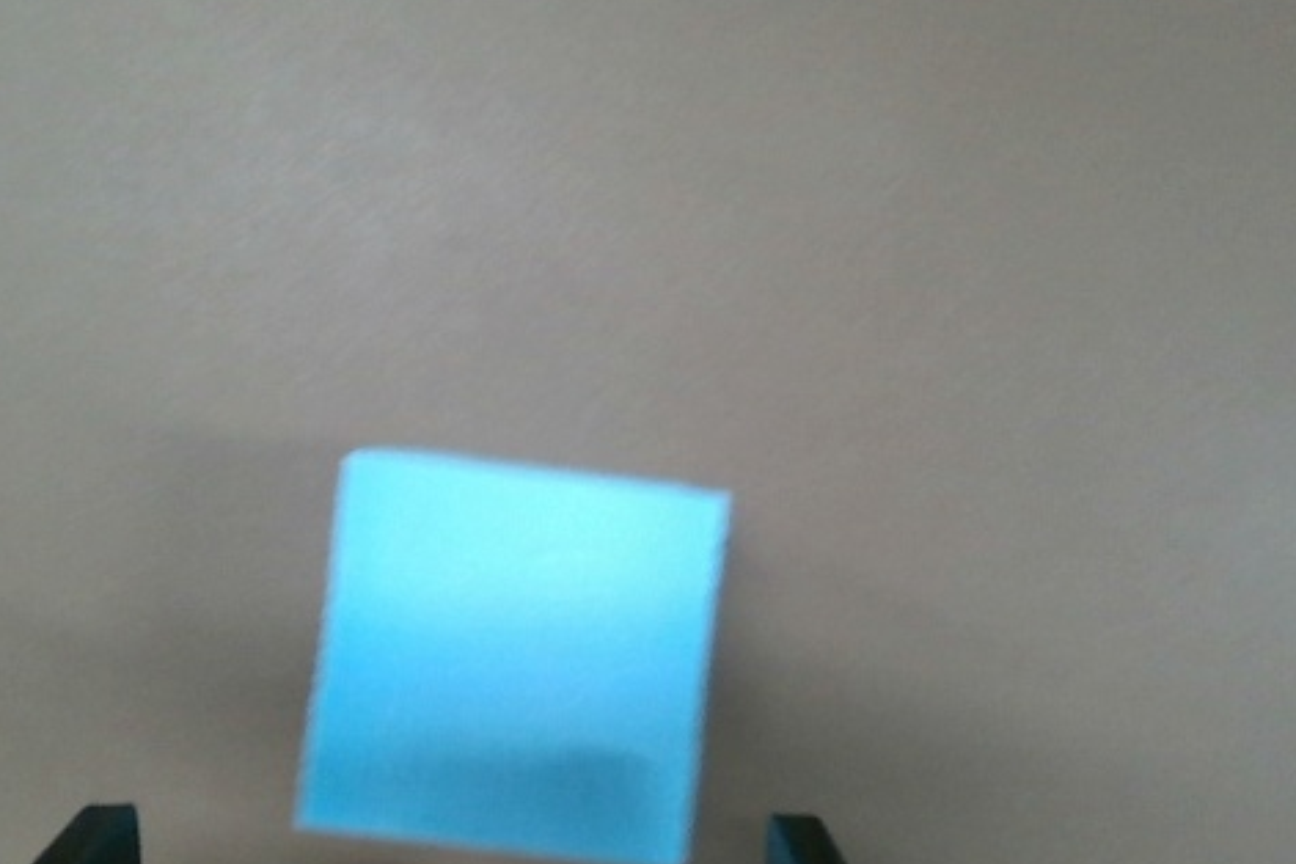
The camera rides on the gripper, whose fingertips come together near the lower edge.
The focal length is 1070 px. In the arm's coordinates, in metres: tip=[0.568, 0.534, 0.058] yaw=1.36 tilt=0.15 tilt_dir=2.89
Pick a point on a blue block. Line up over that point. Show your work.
Blue block: at (515, 609)
Going straight down, the gripper lands at: (462, 834)
Gap right in the image: about 0.009 m
Gap up in the image: about 0.036 m
Image right, in the arm's axes = (cos(yaw), sin(yaw)) = (cos(1.36), sin(1.36)) = (0.209, 0.978)
Image up, in the arm's axes = (-sin(yaw), cos(yaw)) = (-0.978, 0.209)
Move = gap right * image right + gap up * image up = 0.009 * (0.209, 0.978) + 0.036 * (-0.978, 0.209) = (-0.033, 0.016) m
Goal = tip + move = (0.568, 0.534) + (-0.033, 0.016) = (0.535, 0.550) m
Length of the move = sqrt((-0.033)^2 + 0.016^2) = 0.037 m
Lined up before the move (within 0.02 m)? 0.037 >= 0.02, so no
